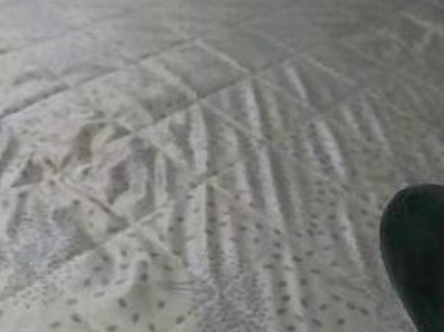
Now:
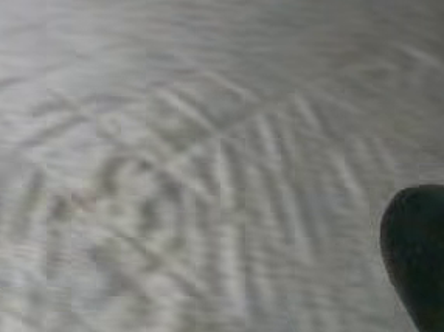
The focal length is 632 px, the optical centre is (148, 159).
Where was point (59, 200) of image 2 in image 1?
[31, 164]
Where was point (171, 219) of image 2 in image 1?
[141, 183]
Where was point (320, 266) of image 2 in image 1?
[289, 230]
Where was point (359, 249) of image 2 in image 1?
[333, 214]
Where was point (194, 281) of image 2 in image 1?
[156, 241]
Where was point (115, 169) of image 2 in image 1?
[91, 135]
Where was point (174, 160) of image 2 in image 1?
[152, 127]
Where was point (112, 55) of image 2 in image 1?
[102, 26]
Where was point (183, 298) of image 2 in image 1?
[143, 257]
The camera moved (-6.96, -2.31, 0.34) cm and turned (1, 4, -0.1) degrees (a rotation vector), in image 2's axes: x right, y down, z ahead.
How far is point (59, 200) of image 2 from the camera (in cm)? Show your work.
Same point in image 1: (31, 164)
Lens distortion: small
With the camera's turn undone = (31, 164) rotated by (-1, -4, 0.1) degrees = (-15, 175)
Parallax in x = -15 - 59 = -74 px
Pixels from centre = -15 - 148 = -163 px
Depth = (focal length · move right - pixels from centre · move ahead) / parallax = (632 · (-6.96) - (-163) · 0.34) / (-74) = (-4398.72 - (-55.42)) / (-74) = -4343.3 / (-74) = 58.7 cm
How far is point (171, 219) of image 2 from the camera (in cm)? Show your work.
Same point in image 1: (141, 183)
Lens distortion: small
With the camera's turn undone = (141, 183) rotated by (-1, -4, 0.1) degrees = (97, 194)
Parallax in x = 97 - 171 = -74 px
Pixels from centre = 97 - 148 = -51 px
Depth = (focal length · move right - pixels from centre · move ahead) / parallax = (632 · (-6.96) - (-51) · 0.34) / (-74) = (-4398.72 - (-17.34)) / (-74) = -4381.38 / (-74) = 59.2 cm
